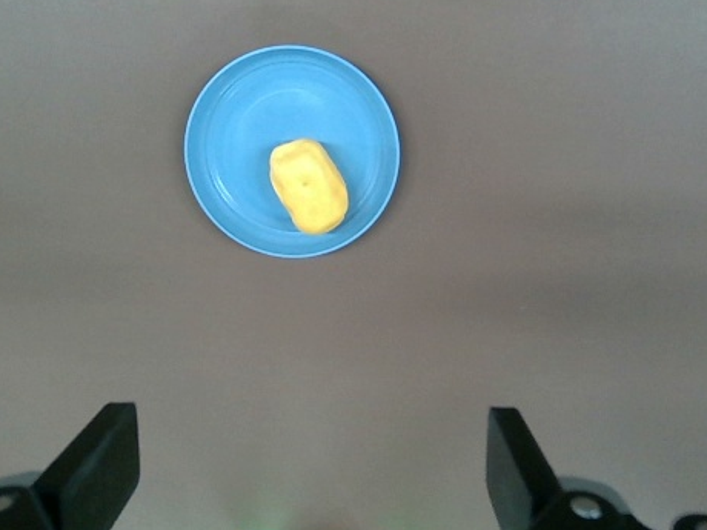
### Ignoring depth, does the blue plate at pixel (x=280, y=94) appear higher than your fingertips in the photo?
Yes.

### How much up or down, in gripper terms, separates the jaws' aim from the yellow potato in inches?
1.4 in up.

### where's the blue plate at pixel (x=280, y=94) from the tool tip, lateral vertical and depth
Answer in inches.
2.2 in to the left / 4.5 in up / 16.0 in forward.

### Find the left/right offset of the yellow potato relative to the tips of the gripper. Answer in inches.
1.2 in to the left.

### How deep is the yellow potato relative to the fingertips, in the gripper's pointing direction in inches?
About 14.6 in.

